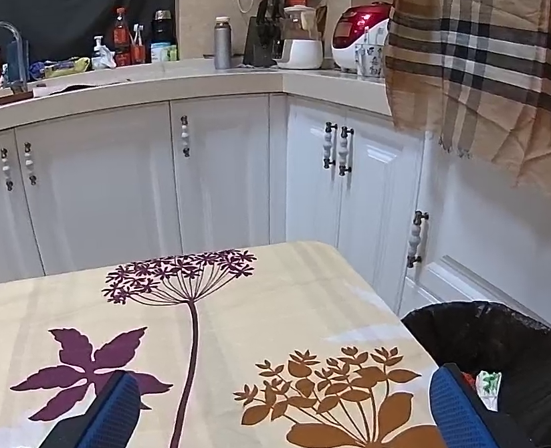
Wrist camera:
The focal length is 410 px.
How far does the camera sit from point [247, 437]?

9.5 in or so.

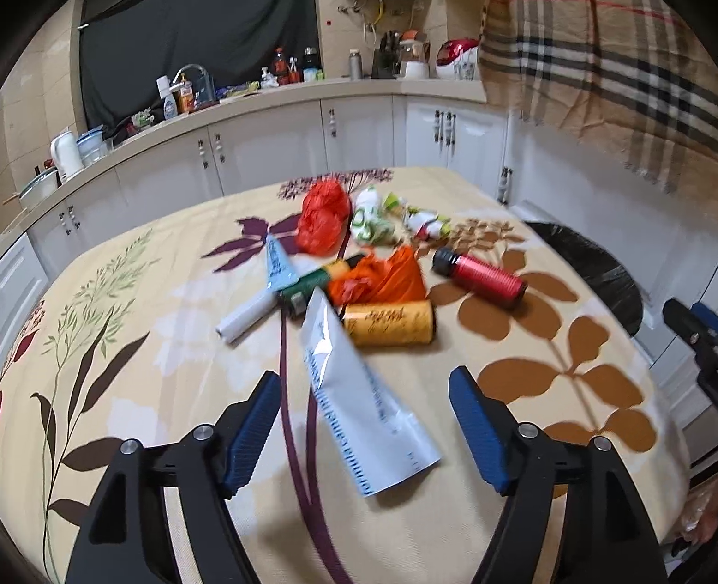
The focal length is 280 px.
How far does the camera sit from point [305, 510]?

3.8 in or so.

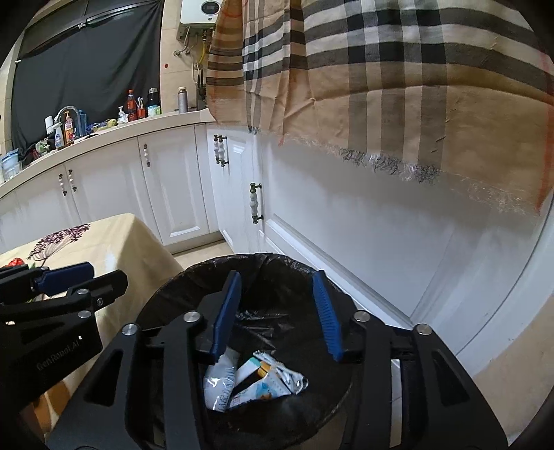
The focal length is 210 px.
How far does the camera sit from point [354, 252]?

12.6 in or so.

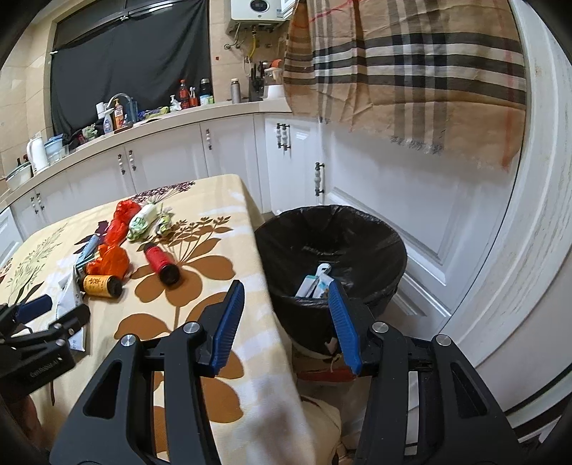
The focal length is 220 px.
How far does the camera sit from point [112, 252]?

7.3 in or so.

